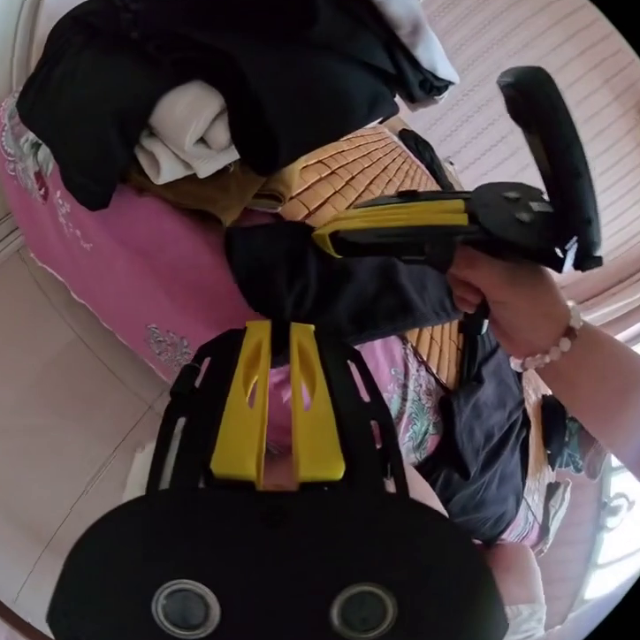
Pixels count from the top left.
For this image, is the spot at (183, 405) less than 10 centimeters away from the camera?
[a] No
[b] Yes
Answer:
b
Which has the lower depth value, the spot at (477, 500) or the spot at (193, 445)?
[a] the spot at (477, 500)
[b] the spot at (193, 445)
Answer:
b
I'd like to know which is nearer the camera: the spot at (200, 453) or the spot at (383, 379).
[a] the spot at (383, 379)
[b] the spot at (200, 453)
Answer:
b
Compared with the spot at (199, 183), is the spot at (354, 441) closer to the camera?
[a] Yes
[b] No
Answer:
a
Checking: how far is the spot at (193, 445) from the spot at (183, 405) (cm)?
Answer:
1.6 centimeters
